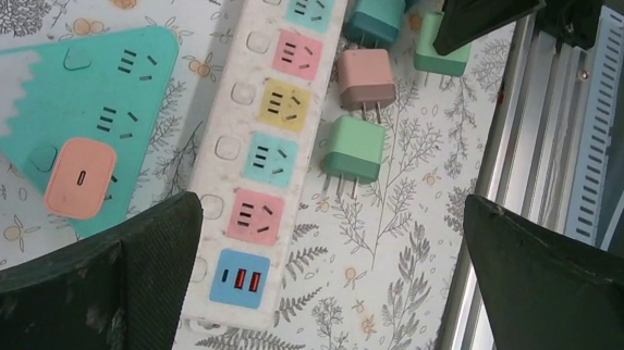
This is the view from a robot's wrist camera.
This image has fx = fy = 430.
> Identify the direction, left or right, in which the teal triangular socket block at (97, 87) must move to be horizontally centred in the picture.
Right
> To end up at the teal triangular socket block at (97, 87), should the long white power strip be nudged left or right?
Left
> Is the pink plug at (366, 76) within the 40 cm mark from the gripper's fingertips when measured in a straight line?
Yes
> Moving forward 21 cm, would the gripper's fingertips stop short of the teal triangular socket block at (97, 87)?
No
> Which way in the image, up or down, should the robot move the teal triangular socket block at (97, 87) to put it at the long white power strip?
Down
